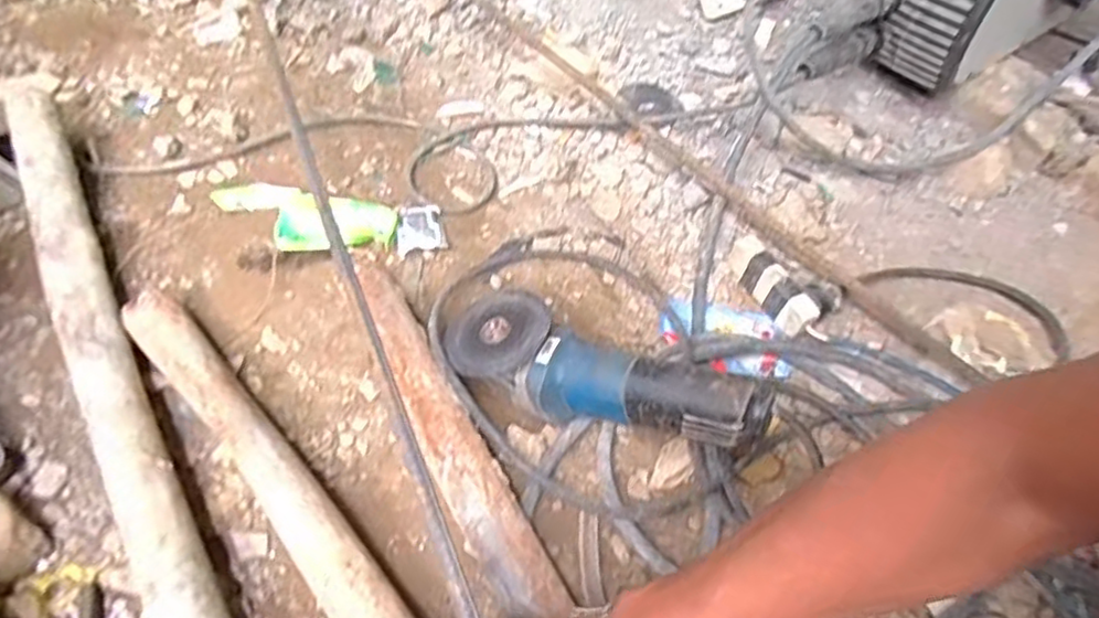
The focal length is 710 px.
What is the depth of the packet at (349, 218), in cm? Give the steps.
Opposite edges: (218, 208), (447, 240)
Actual size ≈ 24.4 cm
Apparent size = √((447 − 218)² + (240 − 208)²) = 231 px
Depth = focal length × actual size ÷ apparent size = 710 × 24.4 ÷ 231 = 75.0 cm
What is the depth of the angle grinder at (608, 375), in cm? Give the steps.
Opposite edges: (447, 325), (753, 441)
Actual size ≈ 27.9 cm
Apparent size = √((753 − 447)² + (441 − 325)²) = 327 px
Depth = focal length × actual size ÷ apparent size = 710 × 27.9 ÷ 327 = 60.6 cm
